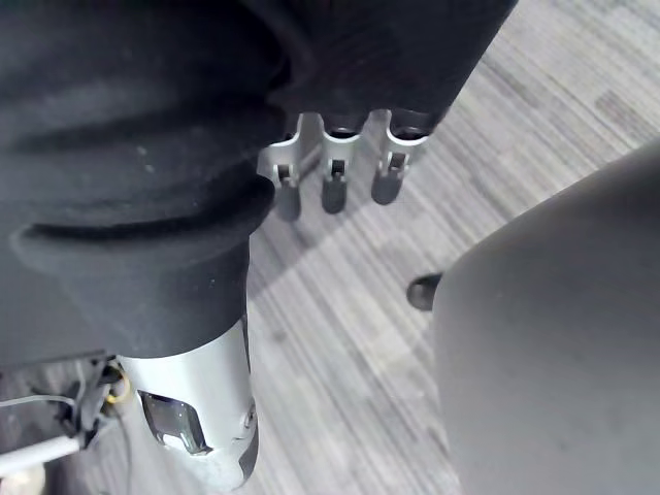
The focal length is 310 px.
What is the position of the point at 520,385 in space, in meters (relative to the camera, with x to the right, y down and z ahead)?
(0.087, 0.055, 0.135)

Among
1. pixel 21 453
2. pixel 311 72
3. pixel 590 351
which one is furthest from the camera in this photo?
pixel 21 453

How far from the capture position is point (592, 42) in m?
0.518

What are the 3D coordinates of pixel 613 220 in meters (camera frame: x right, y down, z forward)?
(0.124, -0.016, 0.131)

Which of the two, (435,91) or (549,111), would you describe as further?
(549,111)

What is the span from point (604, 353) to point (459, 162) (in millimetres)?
537

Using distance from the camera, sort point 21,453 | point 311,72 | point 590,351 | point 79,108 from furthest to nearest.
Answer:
1. point 21,453
2. point 590,351
3. point 311,72
4. point 79,108

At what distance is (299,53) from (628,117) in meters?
0.682

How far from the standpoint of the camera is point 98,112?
3.7cm

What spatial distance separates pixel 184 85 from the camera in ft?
0.135

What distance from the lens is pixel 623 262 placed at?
12.1 centimetres

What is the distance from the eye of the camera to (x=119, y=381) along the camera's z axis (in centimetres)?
86.0

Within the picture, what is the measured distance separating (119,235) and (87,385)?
3.549 ft

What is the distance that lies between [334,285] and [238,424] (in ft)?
1.868

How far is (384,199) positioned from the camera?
0.158 meters

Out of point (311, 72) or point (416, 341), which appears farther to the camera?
point (416, 341)

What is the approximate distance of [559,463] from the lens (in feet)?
0.390

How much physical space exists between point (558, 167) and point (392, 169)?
0.541 meters

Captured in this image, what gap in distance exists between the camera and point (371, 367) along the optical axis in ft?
1.972

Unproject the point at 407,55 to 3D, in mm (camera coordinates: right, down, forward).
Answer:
(19, -43, 67)

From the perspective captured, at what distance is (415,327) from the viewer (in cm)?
57.8

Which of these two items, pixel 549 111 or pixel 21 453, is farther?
pixel 21 453

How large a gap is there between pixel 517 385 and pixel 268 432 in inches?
25.78
